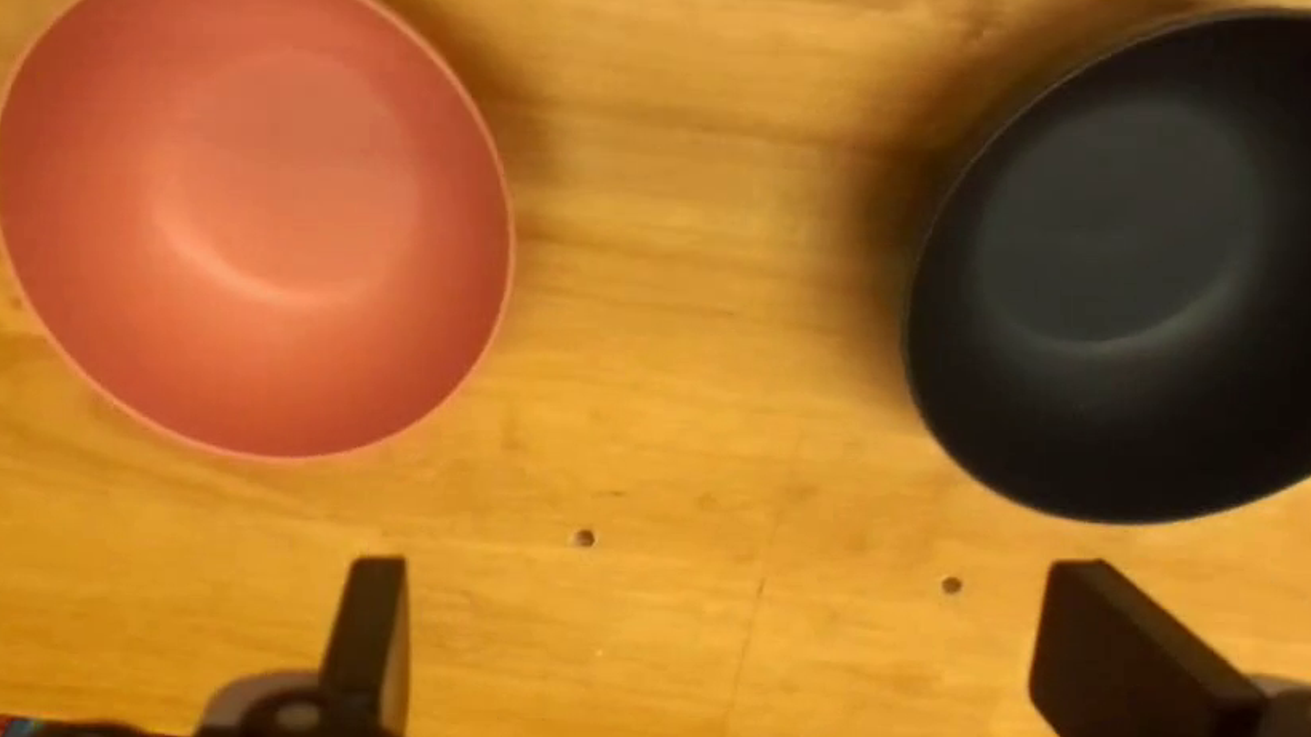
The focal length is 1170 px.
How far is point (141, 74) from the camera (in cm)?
41.1
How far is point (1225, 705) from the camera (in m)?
0.12
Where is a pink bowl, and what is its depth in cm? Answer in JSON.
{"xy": [251, 202], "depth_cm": 44.5}
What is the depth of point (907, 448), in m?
0.48
